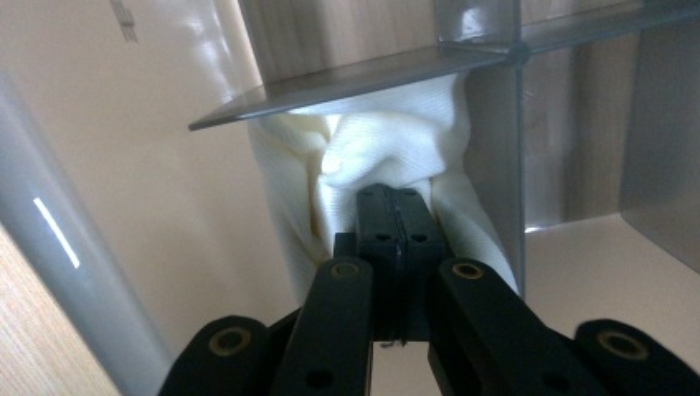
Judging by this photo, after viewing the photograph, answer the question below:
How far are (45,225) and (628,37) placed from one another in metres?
0.201

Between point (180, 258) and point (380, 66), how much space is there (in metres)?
0.099

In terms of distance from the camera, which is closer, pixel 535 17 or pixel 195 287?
pixel 535 17

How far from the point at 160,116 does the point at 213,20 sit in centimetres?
3.4

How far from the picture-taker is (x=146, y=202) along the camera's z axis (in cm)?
12.4

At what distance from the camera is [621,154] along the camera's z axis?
0.121 m

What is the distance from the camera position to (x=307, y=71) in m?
0.108

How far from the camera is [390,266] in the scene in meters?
0.077

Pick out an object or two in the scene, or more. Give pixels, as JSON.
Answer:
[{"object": "cream cloth", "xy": [387, 157]}]

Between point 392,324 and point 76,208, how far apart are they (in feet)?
0.380

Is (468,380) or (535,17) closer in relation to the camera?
(468,380)

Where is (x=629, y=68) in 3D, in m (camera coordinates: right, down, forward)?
(0.086, -0.040, 0.110)

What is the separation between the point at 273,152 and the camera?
9.8 cm

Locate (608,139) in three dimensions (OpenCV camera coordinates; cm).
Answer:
(8.7, -1.9, 11.9)

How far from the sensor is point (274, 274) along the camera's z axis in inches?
5.28

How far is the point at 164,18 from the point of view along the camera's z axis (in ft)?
0.330

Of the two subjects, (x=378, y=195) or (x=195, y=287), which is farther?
(x=195, y=287)

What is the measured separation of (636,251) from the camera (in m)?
0.138
